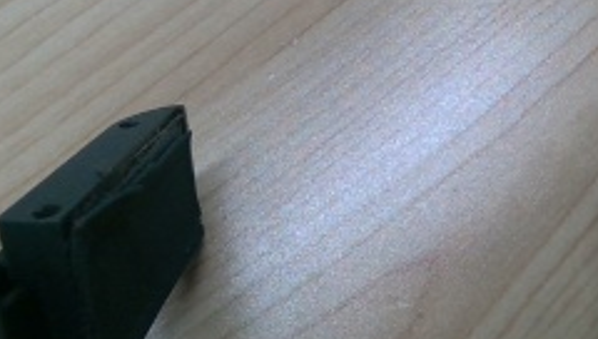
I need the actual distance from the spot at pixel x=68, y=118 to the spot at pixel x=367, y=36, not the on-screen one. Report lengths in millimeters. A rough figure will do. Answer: 65 millimeters
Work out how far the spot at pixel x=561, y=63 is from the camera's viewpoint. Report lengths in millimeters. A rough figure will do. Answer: 111 millimeters
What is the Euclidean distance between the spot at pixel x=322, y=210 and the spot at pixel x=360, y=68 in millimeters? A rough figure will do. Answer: 33 millimeters
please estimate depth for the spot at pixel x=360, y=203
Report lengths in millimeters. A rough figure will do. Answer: 104 millimeters
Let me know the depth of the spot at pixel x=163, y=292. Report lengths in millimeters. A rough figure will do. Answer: 84 millimeters
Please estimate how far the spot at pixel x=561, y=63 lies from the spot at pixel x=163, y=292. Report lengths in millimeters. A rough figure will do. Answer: 91 millimeters
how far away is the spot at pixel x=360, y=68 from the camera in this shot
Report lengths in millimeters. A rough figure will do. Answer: 115 millimeters
